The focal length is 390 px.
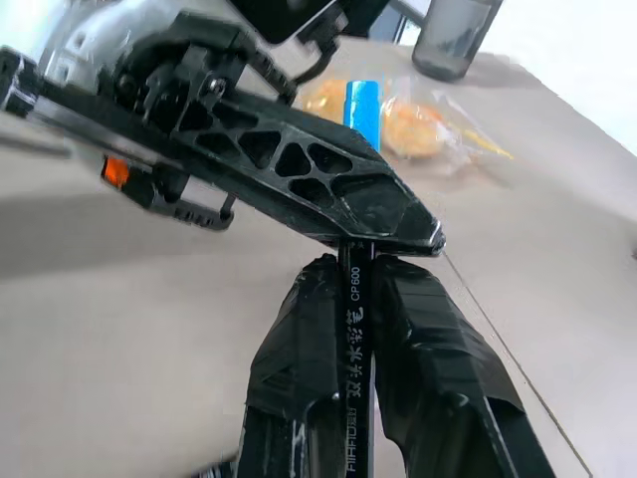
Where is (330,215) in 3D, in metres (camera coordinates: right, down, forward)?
(0.004, -0.005, 0.086)

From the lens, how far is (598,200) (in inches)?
15.80

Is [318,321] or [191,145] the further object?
[191,145]

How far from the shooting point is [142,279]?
0.221m

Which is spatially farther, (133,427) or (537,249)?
(537,249)

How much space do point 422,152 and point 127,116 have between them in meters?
0.281

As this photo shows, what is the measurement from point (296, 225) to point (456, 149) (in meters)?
0.293

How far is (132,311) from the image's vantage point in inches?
8.19

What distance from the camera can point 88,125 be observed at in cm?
9.2

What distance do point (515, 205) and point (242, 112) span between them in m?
0.330

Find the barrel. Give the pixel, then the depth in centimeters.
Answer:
[355, 329], 8.1 centimeters

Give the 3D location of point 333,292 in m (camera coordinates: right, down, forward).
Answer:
(0.004, 0.010, 0.075)

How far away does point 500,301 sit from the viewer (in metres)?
0.276

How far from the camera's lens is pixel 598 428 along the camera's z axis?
0.734ft

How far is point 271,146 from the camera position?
9.9cm

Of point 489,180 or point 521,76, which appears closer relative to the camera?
point 489,180

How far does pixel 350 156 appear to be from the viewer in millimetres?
90

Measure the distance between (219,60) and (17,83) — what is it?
49mm
